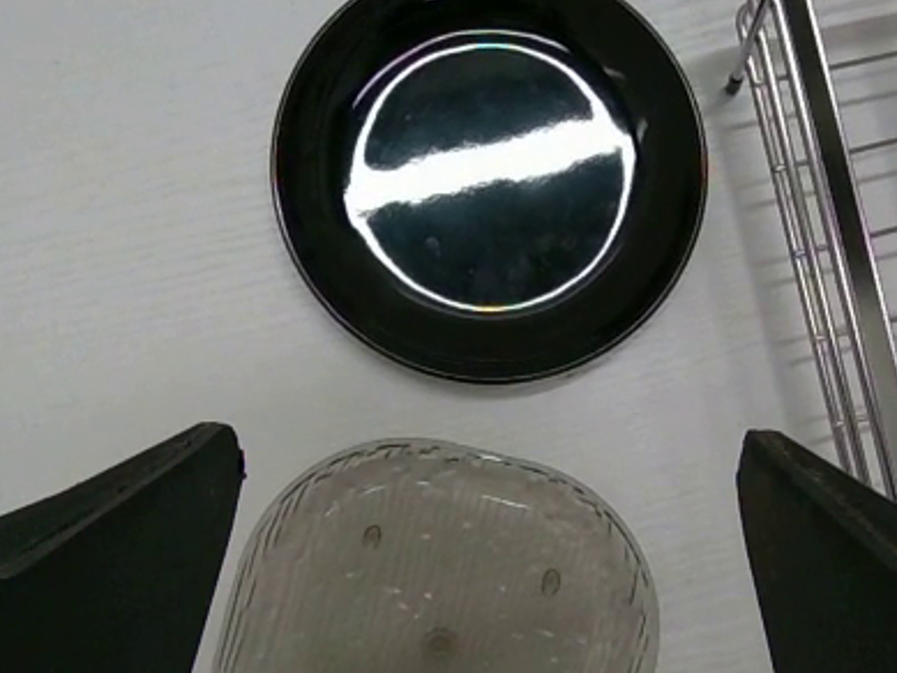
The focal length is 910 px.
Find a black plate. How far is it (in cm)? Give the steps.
Position in the image: (490, 155)
Edges: (337, 15), (642, 320)
Size in the image = √((642 − 337)² + (320 − 15)²) = 431 px
True size ≈ 14.8 cm
Distance = focal length × true size / size in the image = 910 × 14.8 / 431 = 31.2 cm
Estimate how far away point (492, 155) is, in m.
0.321
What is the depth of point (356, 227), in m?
0.317
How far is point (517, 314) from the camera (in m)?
0.318
